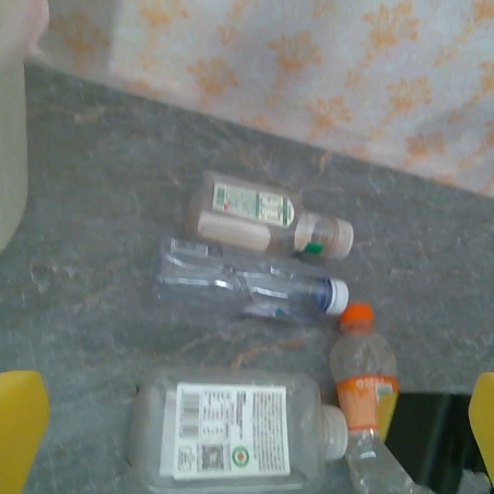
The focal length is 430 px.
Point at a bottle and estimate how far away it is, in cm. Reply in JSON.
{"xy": [234, 211], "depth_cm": 37.6}
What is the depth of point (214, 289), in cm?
35.5
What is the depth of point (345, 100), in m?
0.493
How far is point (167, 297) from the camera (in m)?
0.380
